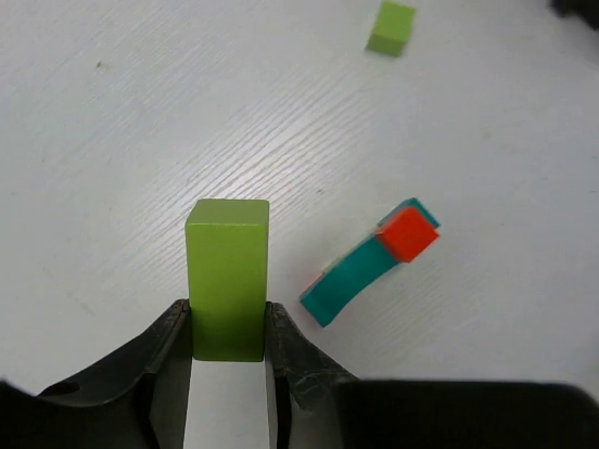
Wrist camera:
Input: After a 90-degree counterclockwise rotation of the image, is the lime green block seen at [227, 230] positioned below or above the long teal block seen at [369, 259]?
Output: below
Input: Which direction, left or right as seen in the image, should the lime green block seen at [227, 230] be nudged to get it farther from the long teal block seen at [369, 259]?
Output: left
